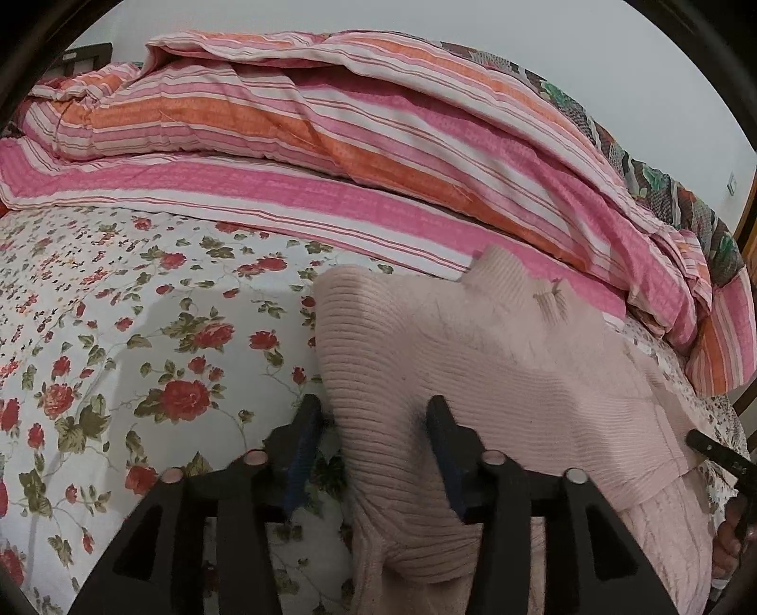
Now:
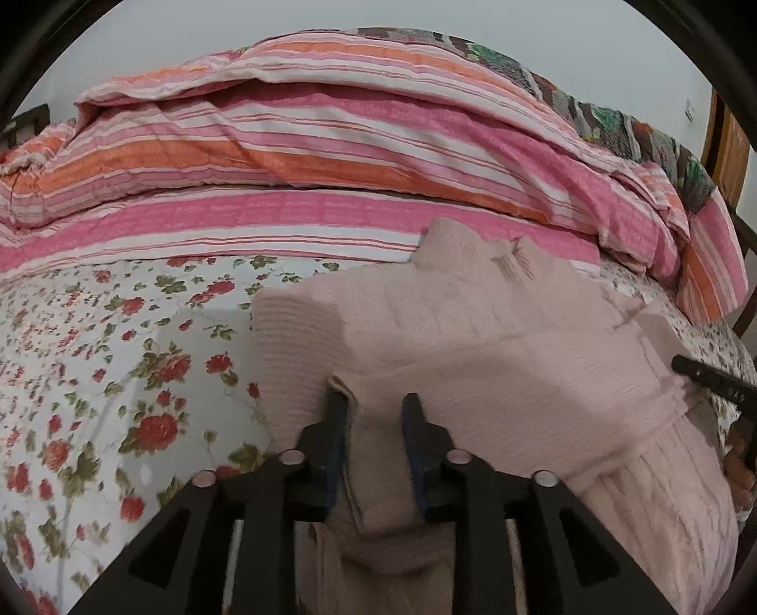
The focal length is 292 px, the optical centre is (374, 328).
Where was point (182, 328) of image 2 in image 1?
[227, 295]
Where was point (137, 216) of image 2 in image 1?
[188, 172]
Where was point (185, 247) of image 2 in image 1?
[236, 215]
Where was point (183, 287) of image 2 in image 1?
[231, 255]
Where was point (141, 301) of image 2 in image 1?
[182, 257]
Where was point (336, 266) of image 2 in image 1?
[390, 270]
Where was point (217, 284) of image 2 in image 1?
[268, 259]
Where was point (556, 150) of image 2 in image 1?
[607, 203]
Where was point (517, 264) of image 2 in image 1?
[556, 305]
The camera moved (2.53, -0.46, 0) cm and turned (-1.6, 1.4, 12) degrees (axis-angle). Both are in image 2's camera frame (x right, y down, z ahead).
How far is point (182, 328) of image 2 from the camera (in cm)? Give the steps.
Same point in image 1: (227, 295)
Lens distortion: too large to triangulate
Depth by eye ≈ 14.9 cm
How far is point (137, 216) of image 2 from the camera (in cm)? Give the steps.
Same point in image 1: (188, 172)
Lens distortion: too large to triangulate
Depth by eye ≈ 22.3 cm
